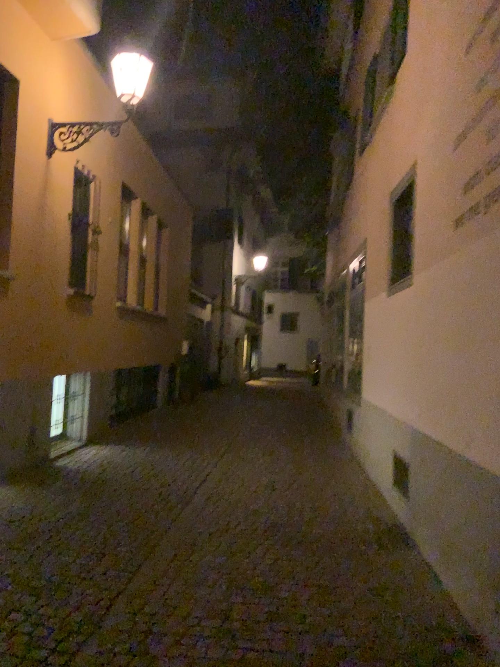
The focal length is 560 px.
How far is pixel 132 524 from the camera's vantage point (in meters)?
4.56

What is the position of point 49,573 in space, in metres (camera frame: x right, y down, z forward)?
(-1.29, 1.59, 3.58)

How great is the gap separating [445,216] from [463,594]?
2.41 meters

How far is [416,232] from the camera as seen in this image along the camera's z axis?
4.76 metres

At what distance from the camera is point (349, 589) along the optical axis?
11.4 ft

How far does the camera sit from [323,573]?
371 cm

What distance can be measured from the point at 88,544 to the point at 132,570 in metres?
0.55

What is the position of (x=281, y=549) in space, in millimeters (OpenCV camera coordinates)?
(239, 1654, 4109)

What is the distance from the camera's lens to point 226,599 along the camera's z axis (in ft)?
10.9

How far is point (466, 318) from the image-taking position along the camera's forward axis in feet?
11.2

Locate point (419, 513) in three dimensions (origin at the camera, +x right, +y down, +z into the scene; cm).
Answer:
(130, 142, 422)

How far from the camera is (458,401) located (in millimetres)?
3477

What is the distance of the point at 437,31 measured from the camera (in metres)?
4.43

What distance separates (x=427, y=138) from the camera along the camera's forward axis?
15.0 ft
